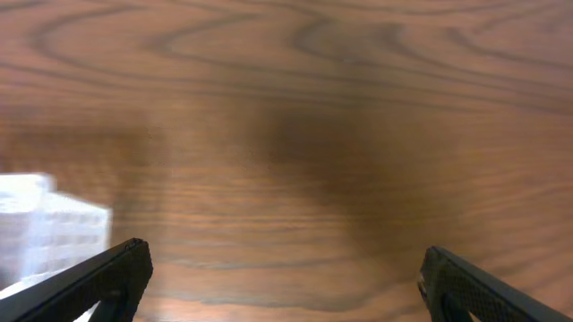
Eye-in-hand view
Could you tell me how far apart the surface at (68, 25) and the surface at (219, 193) really are?
Answer:
roughly 8.5 inches
what's the real distance the surface at (500, 77) to the surface at (389, 50)
Answer:
roughly 4.6 inches
Tell me how far into the scene the surface at (389, 50) sits, measured from the camera.
Answer:
roughly 11.5 inches
Let me know the depth of the surface at (219, 193).
Answer:
roughly 9.6 inches
The surface at (329, 170): more than 5 inches from the lens or not?
Answer:
yes
In three-dimensional space, how far apart are the surface at (464, 114) and the surface at (329, 170)?
Answer:
roughly 5.8 inches
